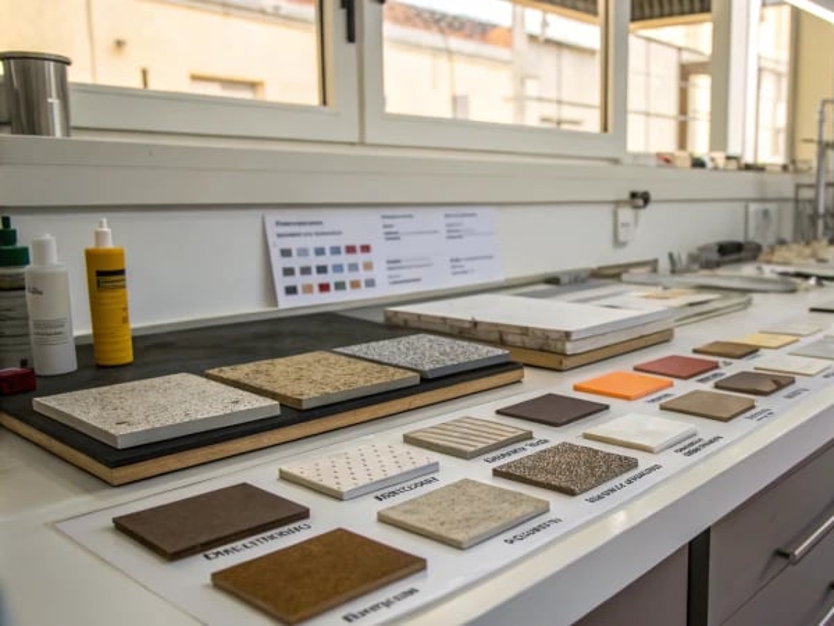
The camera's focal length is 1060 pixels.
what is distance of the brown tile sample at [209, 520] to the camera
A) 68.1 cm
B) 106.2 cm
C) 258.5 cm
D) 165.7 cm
A)

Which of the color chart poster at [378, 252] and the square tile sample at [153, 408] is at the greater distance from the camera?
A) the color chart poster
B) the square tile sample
A)

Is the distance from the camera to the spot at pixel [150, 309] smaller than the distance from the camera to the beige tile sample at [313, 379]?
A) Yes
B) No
B)

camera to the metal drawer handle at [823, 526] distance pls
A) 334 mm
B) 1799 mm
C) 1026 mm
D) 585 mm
C)

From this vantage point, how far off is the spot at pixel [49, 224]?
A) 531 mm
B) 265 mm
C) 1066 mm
C)

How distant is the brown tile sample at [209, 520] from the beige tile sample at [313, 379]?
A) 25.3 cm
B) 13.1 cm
A)

